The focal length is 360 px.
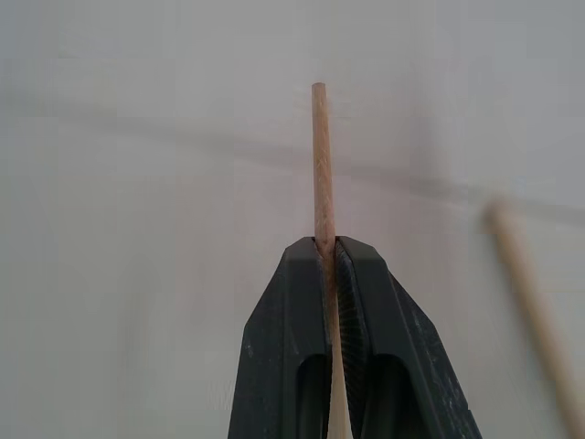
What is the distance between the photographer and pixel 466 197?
0.145m

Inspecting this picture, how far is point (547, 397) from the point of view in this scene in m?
0.123

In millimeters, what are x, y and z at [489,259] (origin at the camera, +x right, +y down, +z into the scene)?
(76, 15, 138)

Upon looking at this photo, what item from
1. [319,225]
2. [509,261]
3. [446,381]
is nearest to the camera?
[446,381]

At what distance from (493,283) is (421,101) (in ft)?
0.267

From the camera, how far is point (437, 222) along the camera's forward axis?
0.464 feet

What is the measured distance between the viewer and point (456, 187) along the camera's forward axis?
0.147m

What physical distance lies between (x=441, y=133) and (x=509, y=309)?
0.246ft

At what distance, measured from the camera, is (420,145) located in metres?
0.151

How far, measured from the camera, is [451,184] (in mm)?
147

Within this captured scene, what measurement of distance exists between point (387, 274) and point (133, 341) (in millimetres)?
90

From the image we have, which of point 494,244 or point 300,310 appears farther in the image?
point 494,244

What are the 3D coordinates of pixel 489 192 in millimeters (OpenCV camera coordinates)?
(80, -12, 146)

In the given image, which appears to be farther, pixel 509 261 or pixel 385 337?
pixel 509 261

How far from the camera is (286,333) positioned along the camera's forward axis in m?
0.063

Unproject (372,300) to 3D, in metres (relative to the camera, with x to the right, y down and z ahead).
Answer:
(0.015, 0.015, 0.068)

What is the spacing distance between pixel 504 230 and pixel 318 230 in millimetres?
89

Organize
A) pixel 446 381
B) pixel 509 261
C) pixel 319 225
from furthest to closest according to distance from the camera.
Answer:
pixel 509 261, pixel 319 225, pixel 446 381

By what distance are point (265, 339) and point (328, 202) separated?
1.94 inches

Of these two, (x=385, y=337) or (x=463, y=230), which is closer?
(x=385, y=337)

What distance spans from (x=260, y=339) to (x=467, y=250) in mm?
105

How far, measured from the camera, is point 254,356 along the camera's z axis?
0.201 feet

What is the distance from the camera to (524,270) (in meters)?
0.137
